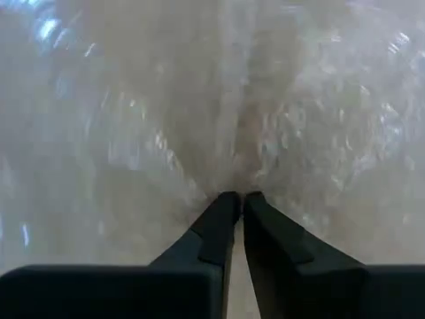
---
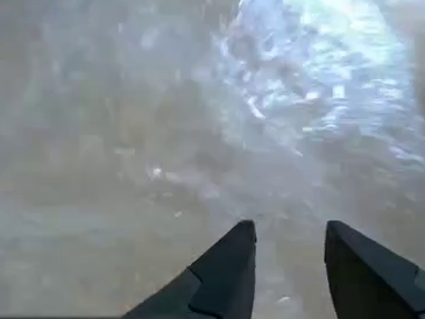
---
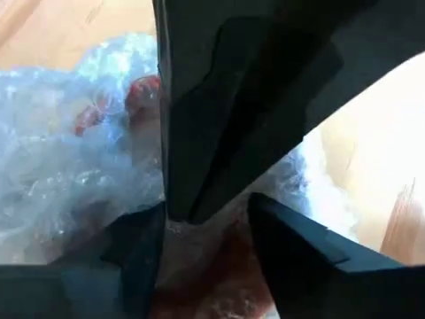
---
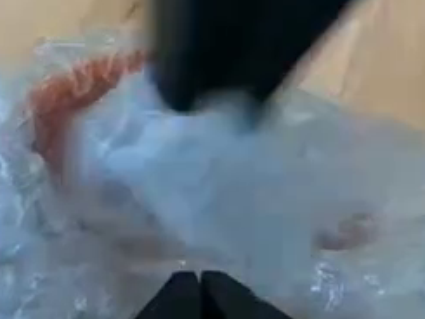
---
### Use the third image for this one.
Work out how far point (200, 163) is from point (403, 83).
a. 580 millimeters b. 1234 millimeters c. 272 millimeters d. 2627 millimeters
c

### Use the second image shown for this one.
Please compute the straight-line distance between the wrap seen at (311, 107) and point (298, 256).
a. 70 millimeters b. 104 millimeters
a

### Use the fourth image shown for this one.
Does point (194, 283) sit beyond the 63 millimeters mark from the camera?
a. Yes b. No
a

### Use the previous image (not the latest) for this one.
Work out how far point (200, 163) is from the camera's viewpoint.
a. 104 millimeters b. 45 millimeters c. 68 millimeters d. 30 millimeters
c

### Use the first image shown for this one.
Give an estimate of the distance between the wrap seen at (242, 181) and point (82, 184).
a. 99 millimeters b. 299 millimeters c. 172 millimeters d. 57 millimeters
d

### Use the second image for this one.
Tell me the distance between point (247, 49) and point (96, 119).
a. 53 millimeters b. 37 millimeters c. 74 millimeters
c

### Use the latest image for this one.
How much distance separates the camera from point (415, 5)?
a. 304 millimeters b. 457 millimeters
a

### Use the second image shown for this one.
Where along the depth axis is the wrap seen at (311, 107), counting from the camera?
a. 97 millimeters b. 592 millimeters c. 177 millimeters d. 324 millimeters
c

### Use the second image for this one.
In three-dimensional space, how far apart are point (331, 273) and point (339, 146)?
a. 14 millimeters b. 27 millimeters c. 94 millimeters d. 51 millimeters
c

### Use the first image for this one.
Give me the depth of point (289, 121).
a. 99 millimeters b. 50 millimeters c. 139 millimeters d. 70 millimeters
a

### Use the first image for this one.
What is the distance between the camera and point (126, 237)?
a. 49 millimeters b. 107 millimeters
b

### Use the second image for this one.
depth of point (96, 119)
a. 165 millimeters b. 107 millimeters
a

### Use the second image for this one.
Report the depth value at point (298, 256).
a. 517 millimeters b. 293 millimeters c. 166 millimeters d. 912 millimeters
c

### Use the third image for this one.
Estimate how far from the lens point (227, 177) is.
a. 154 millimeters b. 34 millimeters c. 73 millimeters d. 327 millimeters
c

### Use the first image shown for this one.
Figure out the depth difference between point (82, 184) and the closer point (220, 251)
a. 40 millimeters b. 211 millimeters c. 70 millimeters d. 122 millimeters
a

